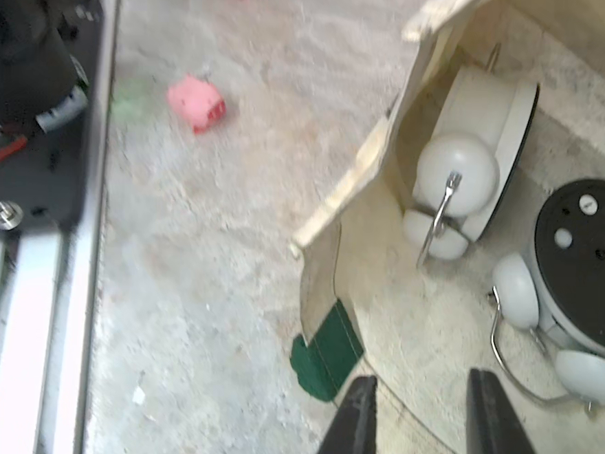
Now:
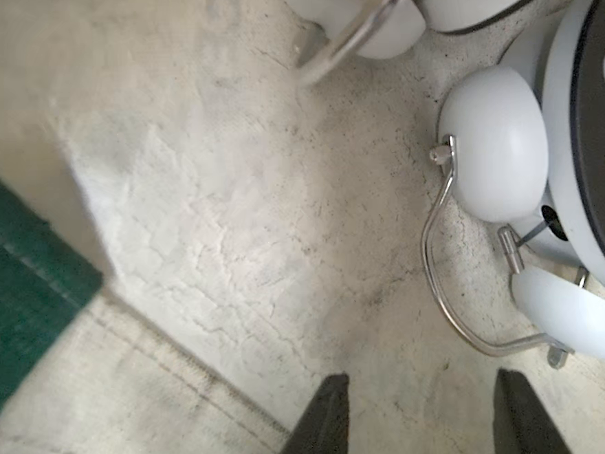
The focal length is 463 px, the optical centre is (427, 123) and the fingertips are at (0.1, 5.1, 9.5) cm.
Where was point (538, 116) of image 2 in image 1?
[526, 269]
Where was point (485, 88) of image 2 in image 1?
[503, 262]
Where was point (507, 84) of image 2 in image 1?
[512, 258]
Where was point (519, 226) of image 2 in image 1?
[543, 328]
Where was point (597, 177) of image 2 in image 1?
[561, 292]
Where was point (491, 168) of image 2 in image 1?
[513, 299]
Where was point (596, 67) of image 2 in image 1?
[549, 239]
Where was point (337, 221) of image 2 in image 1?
[449, 337]
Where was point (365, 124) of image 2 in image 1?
[455, 290]
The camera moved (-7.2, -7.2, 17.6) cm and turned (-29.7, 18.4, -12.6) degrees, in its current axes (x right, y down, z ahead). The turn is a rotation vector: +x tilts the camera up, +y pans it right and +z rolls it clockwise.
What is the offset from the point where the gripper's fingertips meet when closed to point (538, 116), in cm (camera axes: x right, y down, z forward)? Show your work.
Same point in image 1: (526, 269)
Lens distortion: small
Corrected for the turn = (526, 269) rotated by (29.7, -18.4, 12.6) degrees = (366, 23)
Shift in x = 366 - 538 = -172 px
Pixels from centre = 366 - 427 = -61 px
Depth = (focal length * move right - pixels from centre * move ahead) / shift = (463 * (-7.2) - (-61) * 17.6) / (-172) = (-3333.6 - (-1073.6)) / (-172) = -2260 / (-172) = 13.1 cm
Right of the camera = (x - centre x) * depth / focal length = (538 - 427) * 13.1 / 463 = 3.1 cm
Down from the camera = (y - centre y) * depth / focal length = (116 - 123) * 13.1 / 463 = -0.2 cm
Offset = (right, down, depth) - fingertips = (3.1, -0.2, 13.1) - (0.1, 5.1, 9.5) = (3.0, -5.3, 3.6) cm
Between the fingers? no
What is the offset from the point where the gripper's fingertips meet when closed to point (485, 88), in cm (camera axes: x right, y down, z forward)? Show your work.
Same point in image 1: (503, 262)
Lens distortion: small
Corrected for the turn = (503, 262) rotated by (29.7, -18.4, 12.6) degrees = (346, 12)
Shift in x = 346 - 485 = -139 px
Pixels from centre = 346 - 427 = -81 px
Depth = (focal length * move right - pixels from centre * move ahead) / shift = (463 * (-7.2) - (-81) * 17.6) / (-139) = (-3333.6 - (-1425.6)) / (-139) = -1908 / (-139) = 13.7 cm
Right of the camera = (x - centre x) * depth / focal length = (485 - 427) * 13.7 / 463 = 1.7 cm
Down from the camera = (y - centre y) * depth / focal length = (88 - 123) * 13.7 / 463 = -1.0 cm
Offset = (right, down, depth) - fingertips = (1.7, -1.0, 13.7) - (0.1, 5.1, 9.5) = (1.6, -6.1, 4.2) cm
Between the fingers? no
